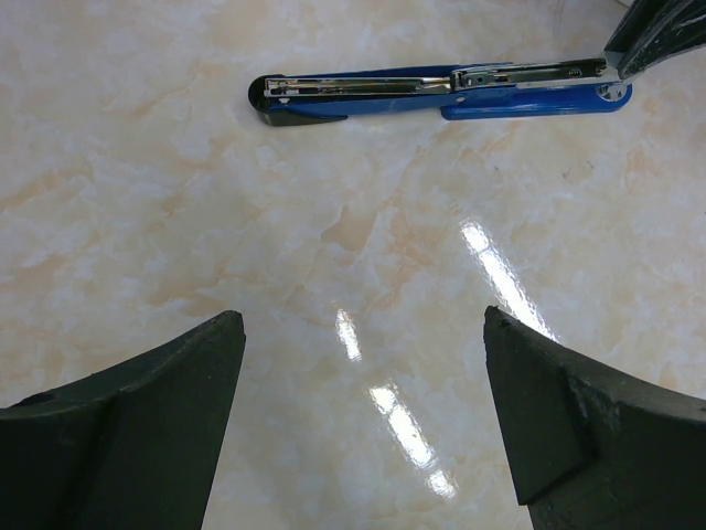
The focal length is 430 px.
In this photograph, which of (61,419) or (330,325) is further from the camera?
(330,325)

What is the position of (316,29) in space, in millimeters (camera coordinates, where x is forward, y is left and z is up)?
(322, 32, 178)

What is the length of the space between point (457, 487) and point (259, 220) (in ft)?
0.74

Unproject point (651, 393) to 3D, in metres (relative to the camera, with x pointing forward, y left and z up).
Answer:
(0.077, -0.053, -0.023)

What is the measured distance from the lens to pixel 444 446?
29.1 cm

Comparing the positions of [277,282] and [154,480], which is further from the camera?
[277,282]

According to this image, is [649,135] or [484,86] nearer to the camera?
[484,86]

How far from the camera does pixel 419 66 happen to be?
11.83 inches

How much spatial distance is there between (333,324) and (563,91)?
244mm

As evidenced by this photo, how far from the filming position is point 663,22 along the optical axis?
9.97 inches

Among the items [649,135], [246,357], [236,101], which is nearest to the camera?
[246,357]

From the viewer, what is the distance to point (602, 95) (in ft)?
1.07

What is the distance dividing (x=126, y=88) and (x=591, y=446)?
34.5 cm

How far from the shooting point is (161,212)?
0.29 m

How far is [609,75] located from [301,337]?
0.29 meters

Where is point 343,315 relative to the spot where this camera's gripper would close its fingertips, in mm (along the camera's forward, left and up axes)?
(147, 11, -15)

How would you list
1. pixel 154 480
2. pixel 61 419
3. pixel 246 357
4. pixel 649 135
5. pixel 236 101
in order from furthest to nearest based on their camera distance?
pixel 649 135 > pixel 236 101 > pixel 246 357 > pixel 154 480 > pixel 61 419

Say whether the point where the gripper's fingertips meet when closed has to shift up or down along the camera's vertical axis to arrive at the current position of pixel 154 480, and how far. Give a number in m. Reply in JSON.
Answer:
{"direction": "down", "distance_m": 0.025}

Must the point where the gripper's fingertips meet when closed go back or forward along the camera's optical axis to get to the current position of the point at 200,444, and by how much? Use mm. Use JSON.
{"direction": "back", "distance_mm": 39}

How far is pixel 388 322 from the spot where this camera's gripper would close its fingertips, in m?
0.15

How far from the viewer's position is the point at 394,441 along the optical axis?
0.947 feet

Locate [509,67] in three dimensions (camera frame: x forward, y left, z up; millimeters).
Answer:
(301, -106, 139)

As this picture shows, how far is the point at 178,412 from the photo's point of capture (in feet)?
0.32

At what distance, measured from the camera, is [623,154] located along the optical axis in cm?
33.2

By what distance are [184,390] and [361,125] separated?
0.26 m

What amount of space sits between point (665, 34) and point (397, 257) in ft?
0.70

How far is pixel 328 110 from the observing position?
30.0 cm
